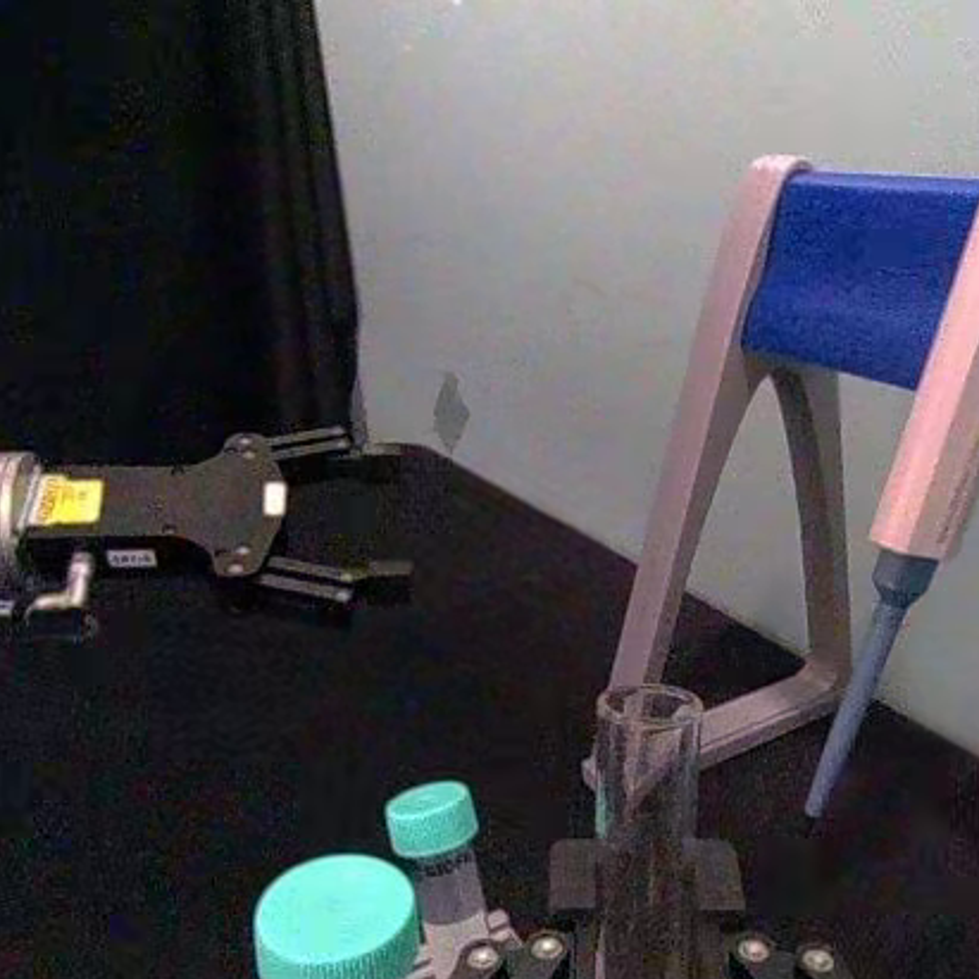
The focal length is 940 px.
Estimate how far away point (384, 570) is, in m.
0.379
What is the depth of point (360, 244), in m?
0.925
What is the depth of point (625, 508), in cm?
67.3
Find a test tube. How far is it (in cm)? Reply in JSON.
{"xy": [639, 880], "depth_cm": 14.3}
